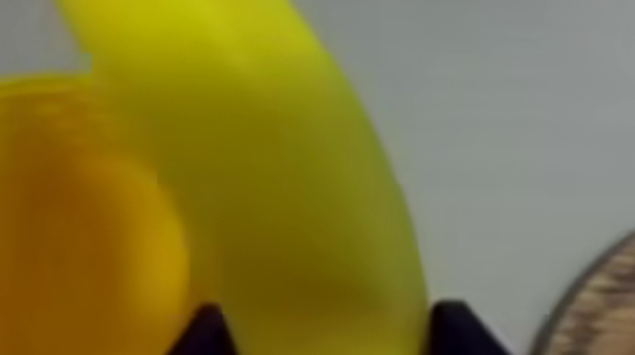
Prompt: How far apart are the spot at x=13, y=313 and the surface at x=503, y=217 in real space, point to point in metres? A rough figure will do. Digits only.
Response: 0.30

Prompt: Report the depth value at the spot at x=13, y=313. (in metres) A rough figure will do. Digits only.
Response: 0.41

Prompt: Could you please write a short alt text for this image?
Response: Blurry close view of a curved yellow object next to a rounded orange-yellow one against pale grey.

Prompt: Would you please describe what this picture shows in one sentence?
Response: A blurry close-up shows a large curved yellow object beside a rounded orange-yellow one on a pale grey background, with two dark gripper tips at the bottom and part of a brown patterned round object at the lower right.

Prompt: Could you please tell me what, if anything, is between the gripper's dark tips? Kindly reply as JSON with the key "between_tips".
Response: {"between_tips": "a smooth, curved yellow object"}

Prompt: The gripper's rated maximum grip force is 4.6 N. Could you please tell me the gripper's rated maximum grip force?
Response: 4.6 N

